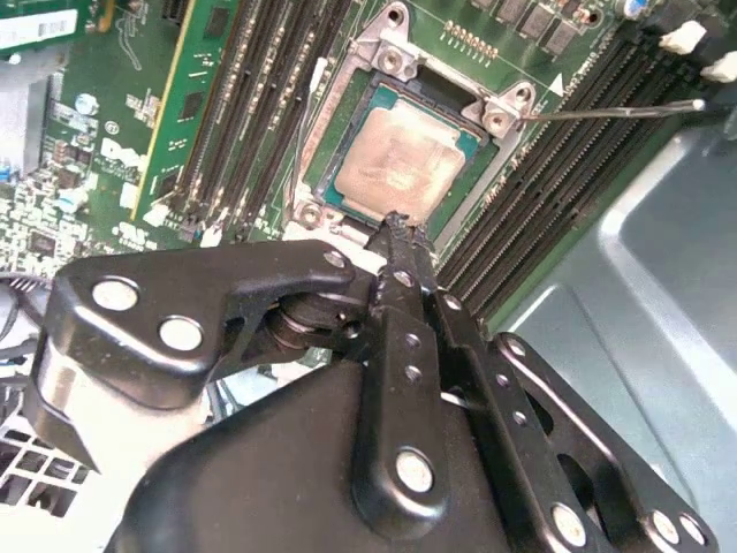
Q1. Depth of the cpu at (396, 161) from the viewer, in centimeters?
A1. The camera is separated from the cpu at (396, 161) by 18.2 cm.

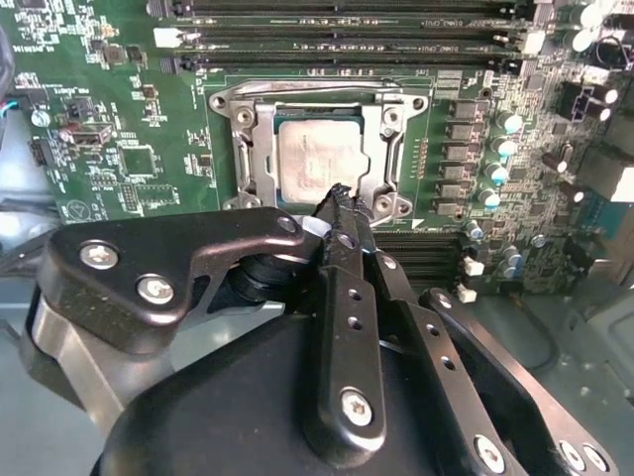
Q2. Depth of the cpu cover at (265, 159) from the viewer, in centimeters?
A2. The camera is separated from the cpu cover at (265, 159) by 19.3 cm.

